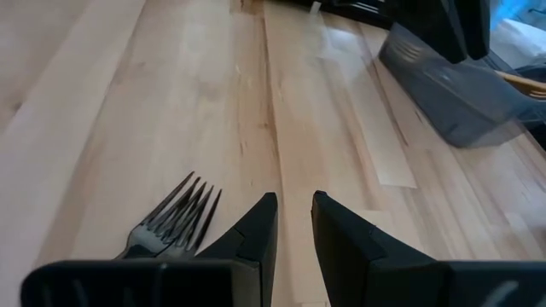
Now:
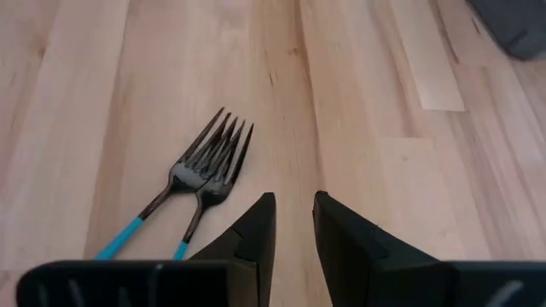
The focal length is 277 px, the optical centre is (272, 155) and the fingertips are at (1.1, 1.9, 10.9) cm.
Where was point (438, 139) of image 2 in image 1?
[395, 212]
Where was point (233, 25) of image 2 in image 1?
[209, 98]
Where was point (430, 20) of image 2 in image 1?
[383, 111]
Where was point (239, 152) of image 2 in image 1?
[206, 215]
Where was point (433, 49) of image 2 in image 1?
[386, 133]
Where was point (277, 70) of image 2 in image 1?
[248, 141]
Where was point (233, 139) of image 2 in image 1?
[200, 203]
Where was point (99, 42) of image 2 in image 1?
[78, 103]
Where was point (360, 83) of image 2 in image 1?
[324, 158]
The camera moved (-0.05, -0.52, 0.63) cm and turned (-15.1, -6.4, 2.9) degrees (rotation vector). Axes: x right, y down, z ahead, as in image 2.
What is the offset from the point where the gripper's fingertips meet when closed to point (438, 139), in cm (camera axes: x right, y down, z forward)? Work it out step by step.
In image 1: (395, 212)
Lens distortion: small
With the camera's turn undone = (395, 212) rotated by (15.1, 6.4, -2.9) degrees = (433, 132)
Disparity in y = 132 - 139 = -7 px, too small to triangulate
Depth by eye ~ 21.4 cm
Right of the camera = (x - centre x) * depth / focal length = (438 - 272) * 21.4 / 277 = 12.8 cm
Down from the camera = (y - centre y) * depth / focal length = (139 - 155) * 21.4 / 277 = -1.2 cm
From the fingertips = (right, down, depth) - fingertips = (12.8, -1.2, 21.4) - (1.1, 1.9, 10.9) = (11.7, -3.1, 10.5) cm
Would the fingertips close on that exact spot? no
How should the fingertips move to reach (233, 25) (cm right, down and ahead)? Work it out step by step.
In image 1: (209, 98)
Lens distortion: small
With the camera's turn undone = (209, 98) rotated by (15.1, 6.4, -2.9) degrees = (232, 20)
Disparity in y = 20 - 25 = -5 px, too small to triangulate
Depth by eye ~ 22.0 cm
Right of the camera = (x - centre x) * depth / focal length = (233 - 272) * 22.0 / 277 = -3.1 cm
Down from the camera = (y - centre y) * depth / focal length = (25 - 155) * 22.0 / 277 = -10.3 cm
From the fingertips = (right, down, depth) - fingertips = (-3.1, -10.3, 22.0) - (1.1, 1.9, 10.9) = (-4.2, -12.2, 11.1) cm
Would the fingertips close on that exact spot? no
